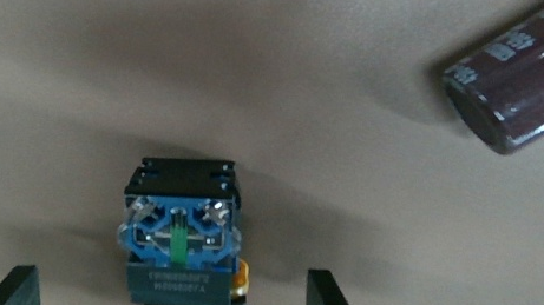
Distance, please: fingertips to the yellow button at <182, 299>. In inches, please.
Around 0.9 in, I'd say.
